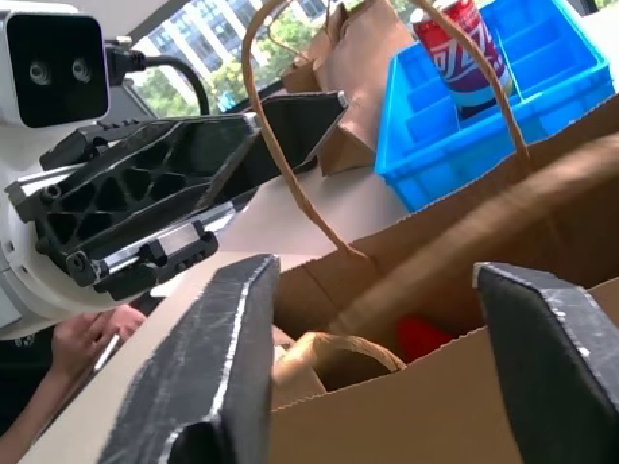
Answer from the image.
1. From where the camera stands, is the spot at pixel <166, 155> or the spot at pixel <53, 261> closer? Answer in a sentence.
That's the spot at pixel <166, 155>.
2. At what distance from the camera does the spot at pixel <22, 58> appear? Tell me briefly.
Around 18.1 cm.
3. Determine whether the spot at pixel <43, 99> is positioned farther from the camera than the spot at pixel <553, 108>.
no
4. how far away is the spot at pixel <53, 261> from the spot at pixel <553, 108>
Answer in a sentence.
I'd say 34.9 cm.
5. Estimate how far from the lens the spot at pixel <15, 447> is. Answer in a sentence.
I'd say 82.6 cm.
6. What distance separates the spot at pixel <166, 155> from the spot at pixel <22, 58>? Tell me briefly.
6.4 cm
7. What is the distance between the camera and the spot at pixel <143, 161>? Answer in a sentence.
I'd say 17.1 cm.
